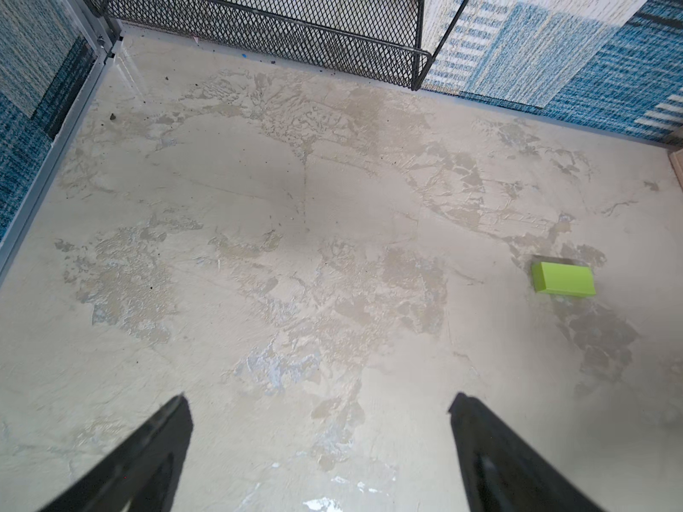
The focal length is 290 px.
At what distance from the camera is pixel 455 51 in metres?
0.35

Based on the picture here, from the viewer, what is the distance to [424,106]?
0.39 m

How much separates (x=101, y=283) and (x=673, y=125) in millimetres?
757

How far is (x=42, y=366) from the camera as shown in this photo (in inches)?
9.20

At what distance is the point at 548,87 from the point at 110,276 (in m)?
0.56

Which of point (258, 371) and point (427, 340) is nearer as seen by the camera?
point (258, 371)

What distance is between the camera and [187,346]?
0.26m

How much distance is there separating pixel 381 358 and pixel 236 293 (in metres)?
0.15

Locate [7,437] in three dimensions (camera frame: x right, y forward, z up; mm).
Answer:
(-259, 217, -132)

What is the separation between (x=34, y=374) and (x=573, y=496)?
350mm

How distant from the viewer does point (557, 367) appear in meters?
0.31

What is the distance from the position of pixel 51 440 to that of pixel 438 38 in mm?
512

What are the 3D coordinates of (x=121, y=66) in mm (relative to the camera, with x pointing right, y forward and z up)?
(-265, 333, 214)

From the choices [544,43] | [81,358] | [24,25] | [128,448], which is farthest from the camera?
[544,43]

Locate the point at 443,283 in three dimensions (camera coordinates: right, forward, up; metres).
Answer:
(0.109, 0.313, -0.027)

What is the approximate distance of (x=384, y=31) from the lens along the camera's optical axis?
1.073 ft

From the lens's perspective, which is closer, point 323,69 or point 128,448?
point 128,448

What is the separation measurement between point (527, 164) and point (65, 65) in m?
0.57

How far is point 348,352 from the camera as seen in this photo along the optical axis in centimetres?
27.6

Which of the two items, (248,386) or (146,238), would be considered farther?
(146,238)

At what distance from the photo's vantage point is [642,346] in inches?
12.96

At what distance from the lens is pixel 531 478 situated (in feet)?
0.21

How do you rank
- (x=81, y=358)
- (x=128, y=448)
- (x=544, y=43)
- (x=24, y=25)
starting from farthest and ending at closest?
(x=544, y=43), (x=24, y=25), (x=81, y=358), (x=128, y=448)
